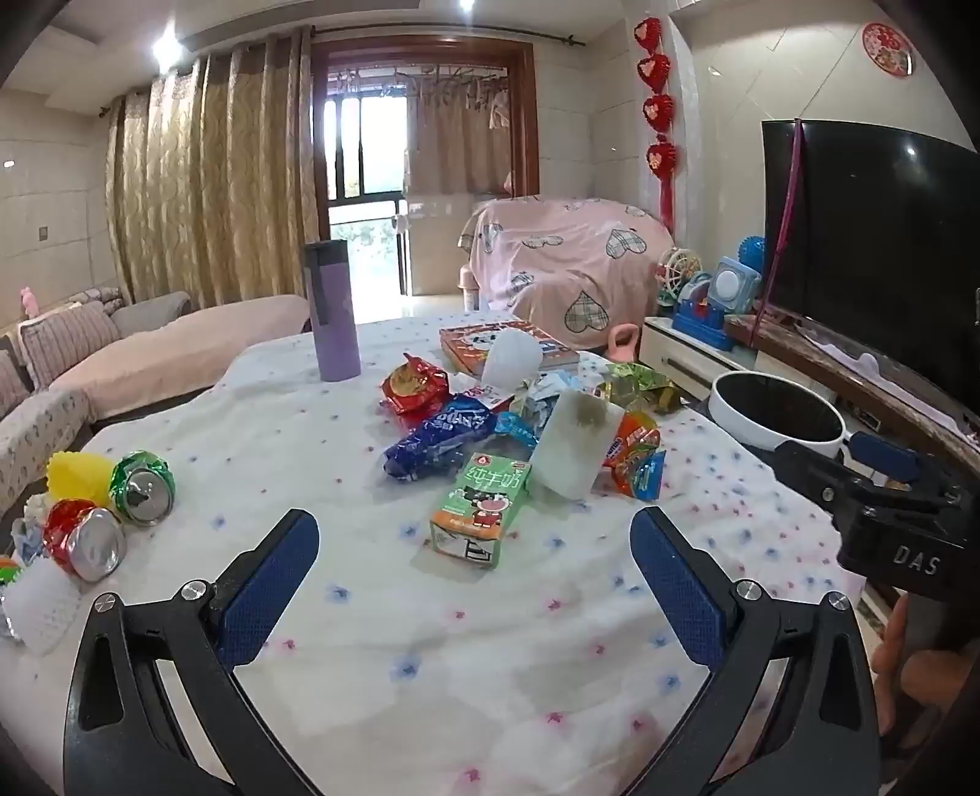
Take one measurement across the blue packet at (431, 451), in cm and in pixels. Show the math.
Actual size ~ 10.0 cm
Endpoints: (397, 478), (486, 408)
Apparent size = sqrt((486 - 397)**2 + (478 - 408)**2) = 113 px
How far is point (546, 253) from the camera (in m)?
1.675
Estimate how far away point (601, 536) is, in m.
0.246
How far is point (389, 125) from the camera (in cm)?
292.1
